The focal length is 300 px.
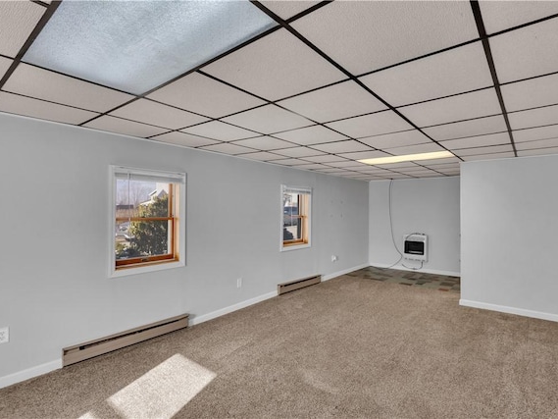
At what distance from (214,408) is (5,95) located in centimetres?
282

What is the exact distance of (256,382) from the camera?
2.73 m

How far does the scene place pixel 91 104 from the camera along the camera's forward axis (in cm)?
241

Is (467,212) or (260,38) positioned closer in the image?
(260,38)

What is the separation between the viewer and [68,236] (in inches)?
120

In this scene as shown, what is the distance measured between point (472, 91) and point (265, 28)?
5.02ft

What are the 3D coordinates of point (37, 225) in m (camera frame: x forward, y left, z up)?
(2.87, 2.26, -0.15)

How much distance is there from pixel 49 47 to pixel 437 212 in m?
7.50

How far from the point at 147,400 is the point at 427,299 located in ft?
14.9

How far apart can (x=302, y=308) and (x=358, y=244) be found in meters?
3.42

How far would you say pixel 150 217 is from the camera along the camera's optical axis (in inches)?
148

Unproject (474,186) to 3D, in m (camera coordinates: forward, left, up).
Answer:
(4.86, -3.18, 0.37)

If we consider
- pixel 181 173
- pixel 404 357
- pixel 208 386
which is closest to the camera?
pixel 208 386

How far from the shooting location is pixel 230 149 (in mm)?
4095

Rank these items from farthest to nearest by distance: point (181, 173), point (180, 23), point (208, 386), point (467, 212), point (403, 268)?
point (403, 268) > point (467, 212) > point (181, 173) > point (208, 386) > point (180, 23)

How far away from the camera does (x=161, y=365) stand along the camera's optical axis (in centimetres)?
303

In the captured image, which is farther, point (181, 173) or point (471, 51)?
point (181, 173)

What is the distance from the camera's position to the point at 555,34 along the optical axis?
1.37 m

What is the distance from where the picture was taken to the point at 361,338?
3.67 meters

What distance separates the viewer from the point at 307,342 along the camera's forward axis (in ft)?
11.6

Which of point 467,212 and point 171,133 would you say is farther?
point 467,212

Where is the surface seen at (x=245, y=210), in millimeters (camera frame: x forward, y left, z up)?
(4819, 528, -16)

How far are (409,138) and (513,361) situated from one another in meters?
2.57
